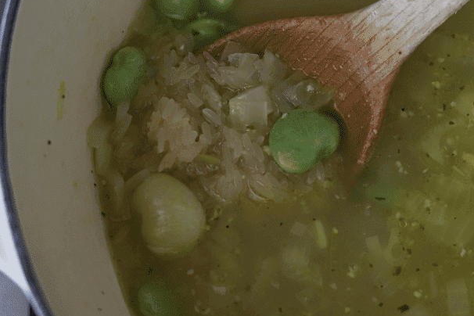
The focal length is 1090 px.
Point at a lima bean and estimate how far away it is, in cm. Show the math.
Location: (168, 215)
Opposite edges: (149, 174), (186, 253)
Size in the image = √((186 - 149)² + (253 - 174)²) = 87 px
Real size ≈ 2.5 cm
Depth = focal length × real size / size in the image = 1090 × 2.5 / 87 = 31.3 cm
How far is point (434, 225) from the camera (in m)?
0.32
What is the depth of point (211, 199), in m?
0.32
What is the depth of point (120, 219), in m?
0.33
